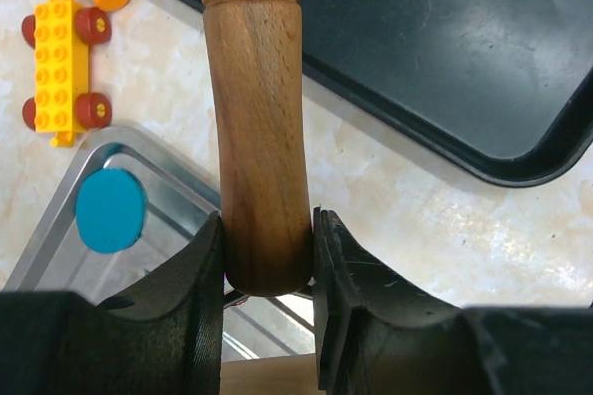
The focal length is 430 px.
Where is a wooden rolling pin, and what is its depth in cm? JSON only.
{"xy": [256, 105], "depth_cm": 11.7}
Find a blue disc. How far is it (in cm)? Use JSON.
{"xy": [110, 210], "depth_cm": 32.7}
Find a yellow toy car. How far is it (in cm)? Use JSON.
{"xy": [61, 65], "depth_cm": 31.4}
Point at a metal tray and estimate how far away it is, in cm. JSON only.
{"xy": [61, 215], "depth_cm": 33.7}
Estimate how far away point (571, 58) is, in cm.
25.3
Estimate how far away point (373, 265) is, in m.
0.10
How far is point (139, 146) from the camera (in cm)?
31.9
